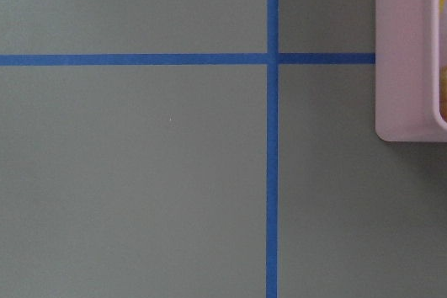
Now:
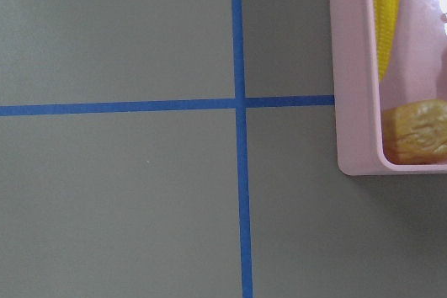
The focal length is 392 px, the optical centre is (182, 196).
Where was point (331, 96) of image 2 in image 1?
[371, 54]
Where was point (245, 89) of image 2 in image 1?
[278, 43]
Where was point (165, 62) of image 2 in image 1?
[192, 11]
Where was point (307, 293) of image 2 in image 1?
[335, 264]
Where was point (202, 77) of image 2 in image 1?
[232, 29]
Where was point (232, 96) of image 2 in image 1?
[264, 50]
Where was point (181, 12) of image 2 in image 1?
out of view
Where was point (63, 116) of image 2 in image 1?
[80, 68]
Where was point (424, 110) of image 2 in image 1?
out of view
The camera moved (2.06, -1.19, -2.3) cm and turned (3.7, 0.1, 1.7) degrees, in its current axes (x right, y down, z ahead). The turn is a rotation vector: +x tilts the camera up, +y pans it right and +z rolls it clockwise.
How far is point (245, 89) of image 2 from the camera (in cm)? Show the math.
Match in image 1: (278, 43)
Lens distortion: small
Without the rotation = (278, 43) rotated by (-3.7, -0.1, -1.7) degrees = (271, 69)
Parallax in x = 271 - 245 = 26 px
Pixels from centre = 271 - 182 = 89 px
Depth = (focal length × move right - pixels from centre × move ahead) / parallax = (392 × 2.06 - 89 × (-2.3)) / 26 = (807.52 - (-204.7)) / 26 = 1012.22 / 26 = 38.9 cm
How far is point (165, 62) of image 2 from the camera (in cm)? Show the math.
Match in image 1: (192, 11)
Lens distortion: small
Without the rotation = (192, 11) rotated by (-3.7, -0.1, -1.7) degrees = (186, 41)
Parallax in x = 186 - 165 = 21 px
Pixels from centre = 186 - 182 = 4 px
Depth = (focal length × move right - pixels from centre × move ahead) / parallax = (392 × 2.06 - 4 × (-2.3)) / 21 = (807.52 - (-9.2)) / 21 = 816.72 / 21 = 38.9 cm
